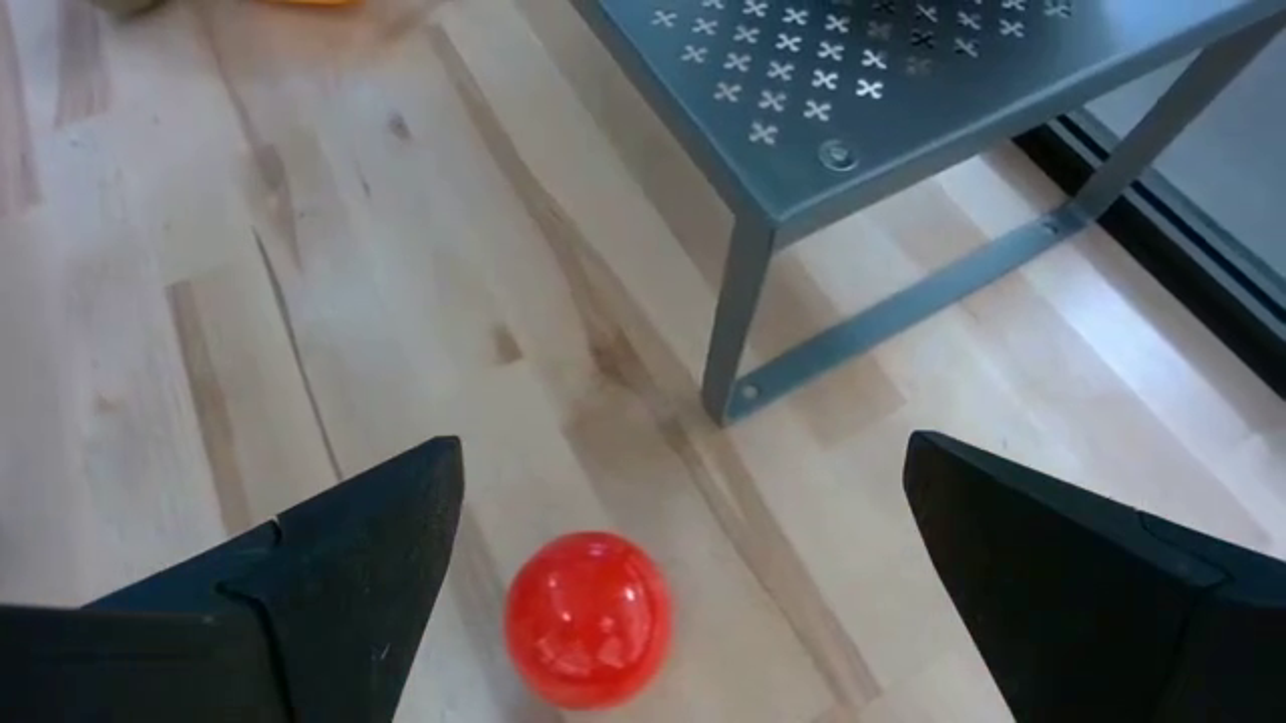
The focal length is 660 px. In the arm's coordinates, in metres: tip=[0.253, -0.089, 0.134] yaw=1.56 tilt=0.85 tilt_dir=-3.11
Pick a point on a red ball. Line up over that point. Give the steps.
Red ball: pixel (587, 605)
Spot straight below the gripper: (685, 598)
Gap right in the picture ≈ -0.030 m
Gap up in the picture ≈ -0.008 m
Picture right, in the arm's axes = (cos(yaw), sin(yaw)) = (cos(1.56), sin(1.56)) = (0.011, 1.000)
Picture up, in the arm's axes = (-sin(yaw), cos(yaw)) = (-1.000, 0.011)
Move = gap right × picture right + gap up × picture up = -0.030 × (0.011, 1.000) + (-0.008) × (-1.000, 0.011) = (0.008, -0.030) m
New position = tip + move = (0.253, -0.089) + (0.008, -0.030) = (0.261, -0.119) m
Distance to move = √(0.008² + (-0.030)²) = 0.031 m
Lined up before moving (within 0.02 m)? 0.031 ≥ 0.02, so no
